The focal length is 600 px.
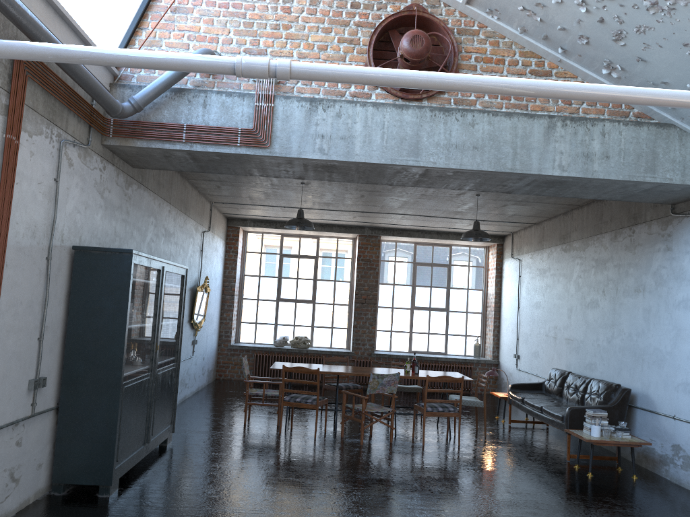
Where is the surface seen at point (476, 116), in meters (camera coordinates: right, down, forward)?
(1.42, -1.54, 6.46)

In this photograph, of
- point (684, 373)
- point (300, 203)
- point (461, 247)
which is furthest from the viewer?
point (461, 247)

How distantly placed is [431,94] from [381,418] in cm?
448

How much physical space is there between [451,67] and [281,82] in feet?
6.14

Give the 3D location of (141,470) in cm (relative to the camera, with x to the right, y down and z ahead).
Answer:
(-218, 227, 638)

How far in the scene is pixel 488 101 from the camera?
6589 millimetres

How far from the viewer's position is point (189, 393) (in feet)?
37.4

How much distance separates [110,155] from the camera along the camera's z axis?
656 cm

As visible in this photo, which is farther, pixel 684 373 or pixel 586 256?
pixel 586 256

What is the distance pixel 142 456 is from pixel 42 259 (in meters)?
2.56

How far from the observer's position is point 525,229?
13248 mm

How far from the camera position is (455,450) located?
8.27 meters

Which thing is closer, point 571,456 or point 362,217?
point 571,456

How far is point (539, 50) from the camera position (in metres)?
6.57

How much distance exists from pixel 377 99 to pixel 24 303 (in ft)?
13.1

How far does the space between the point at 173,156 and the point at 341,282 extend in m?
9.12

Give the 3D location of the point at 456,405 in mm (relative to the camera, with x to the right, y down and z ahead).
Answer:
(1736, 2291, 9300)

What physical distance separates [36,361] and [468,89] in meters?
4.24

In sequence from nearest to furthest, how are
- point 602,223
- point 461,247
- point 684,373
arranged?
1. point 684,373
2. point 602,223
3. point 461,247

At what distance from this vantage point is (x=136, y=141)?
20.6ft

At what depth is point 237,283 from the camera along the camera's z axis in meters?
14.8

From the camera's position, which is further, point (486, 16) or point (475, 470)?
point (475, 470)

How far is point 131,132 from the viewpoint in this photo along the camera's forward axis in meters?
6.27
